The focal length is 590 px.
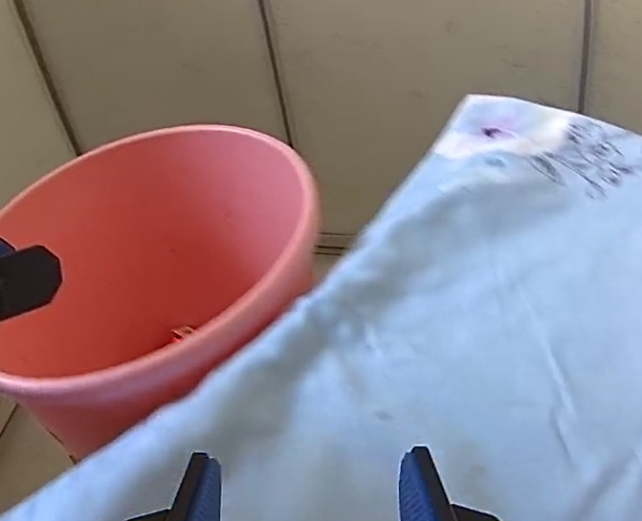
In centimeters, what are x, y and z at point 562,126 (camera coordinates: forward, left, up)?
(32.2, -14.2, 8.1)

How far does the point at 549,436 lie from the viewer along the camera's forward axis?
0.660 ft

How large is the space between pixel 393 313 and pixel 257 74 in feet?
1.96

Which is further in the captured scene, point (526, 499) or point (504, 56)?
point (504, 56)

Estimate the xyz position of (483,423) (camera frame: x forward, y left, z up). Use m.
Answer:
(0.210, -0.062, -0.061)

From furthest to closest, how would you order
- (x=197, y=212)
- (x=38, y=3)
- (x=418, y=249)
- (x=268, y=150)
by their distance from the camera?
(x=38, y=3), (x=197, y=212), (x=268, y=150), (x=418, y=249)

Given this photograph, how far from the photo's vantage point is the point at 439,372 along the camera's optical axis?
230 millimetres

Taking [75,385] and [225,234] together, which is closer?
[75,385]

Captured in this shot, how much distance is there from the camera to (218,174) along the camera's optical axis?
15.77 inches

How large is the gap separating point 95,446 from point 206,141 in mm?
212

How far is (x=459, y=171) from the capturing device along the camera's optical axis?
0.31 metres

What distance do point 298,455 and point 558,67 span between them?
0.62 m

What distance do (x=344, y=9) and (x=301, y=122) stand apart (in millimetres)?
183

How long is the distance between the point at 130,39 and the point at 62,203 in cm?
47.7

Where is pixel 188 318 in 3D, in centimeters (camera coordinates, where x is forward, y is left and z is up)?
(48.2, 11.1, -4.8)

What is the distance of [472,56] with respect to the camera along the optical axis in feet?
2.23

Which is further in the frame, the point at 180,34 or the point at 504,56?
the point at 180,34

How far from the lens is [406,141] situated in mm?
789

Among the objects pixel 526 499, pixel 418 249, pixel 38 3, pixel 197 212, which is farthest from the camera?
pixel 38 3

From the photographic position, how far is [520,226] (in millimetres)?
286

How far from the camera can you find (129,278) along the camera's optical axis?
0.44m

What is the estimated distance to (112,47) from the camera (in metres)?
0.78

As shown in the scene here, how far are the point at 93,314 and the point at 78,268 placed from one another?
0.04 meters
